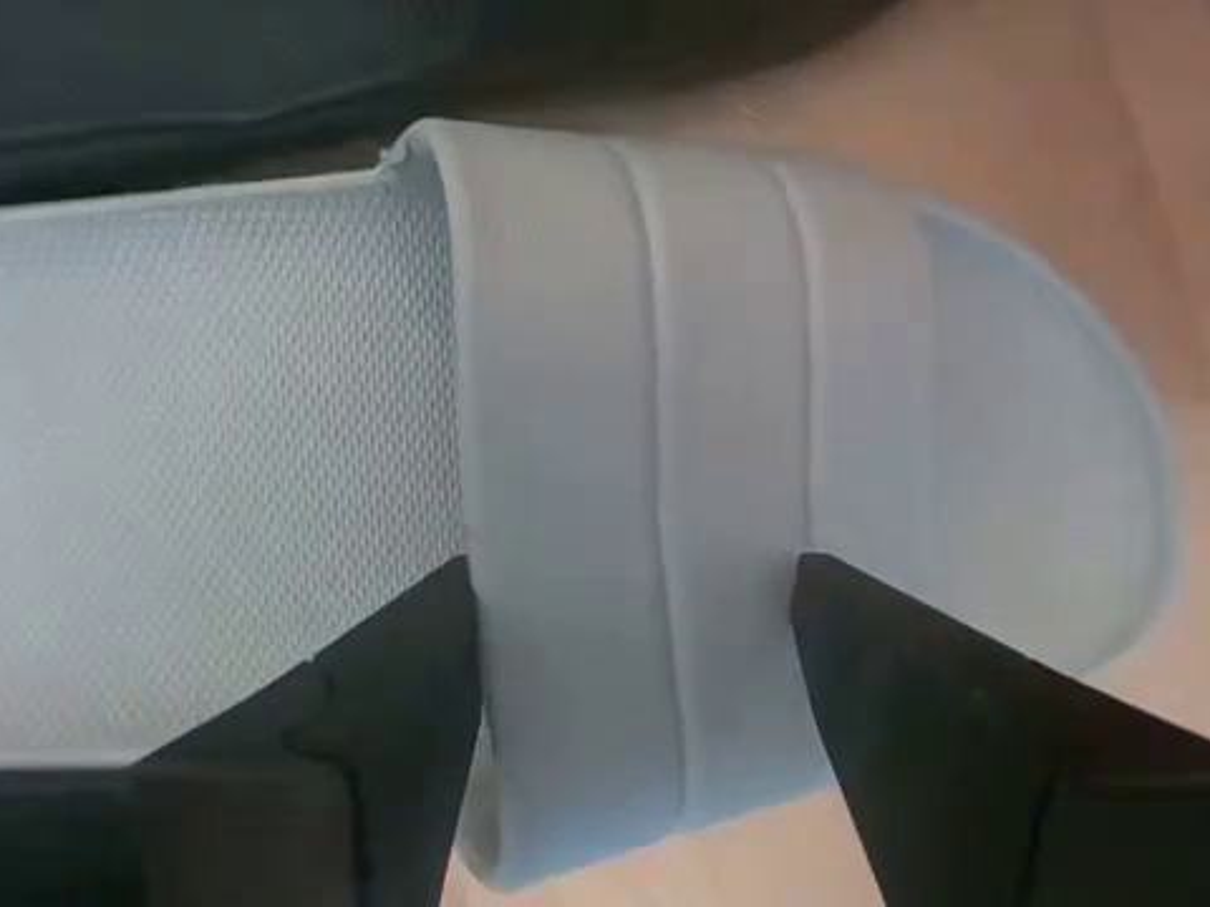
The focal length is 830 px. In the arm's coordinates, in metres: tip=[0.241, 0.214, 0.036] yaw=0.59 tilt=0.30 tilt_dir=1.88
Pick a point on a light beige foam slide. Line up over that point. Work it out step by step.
Light beige foam slide: at (611, 454)
Where the gripper would land: (660, 589)
Gap right in the picture ≈ -0.007 m
Gap up in the picture ≈ 0.018 m
Picture right, in the arm's axes = (cos(yaw), sin(yaw)) = (cos(0.59), sin(0.59)) = (0.831, 0.556)
Picture up, in the arm's axes = (-sin(yaw), cos(yaw)) = (-0.556, 0.831)
Move = gap right × picture right + gap up × picture up = -0.007 × (0.831, 0.556) + 0.018 × (-0.556, 0.831) = (-0.016, 0.011) m
New position = tip + move = (0.241, 0.214) + (-0.016, 0.011) = (0.225, 0.225) m
Length of the move = √((-0.016)² + 0.011²) = 0.019 m
Lined up already (within 0.02 m)? 0.019 < 0.02, so yes
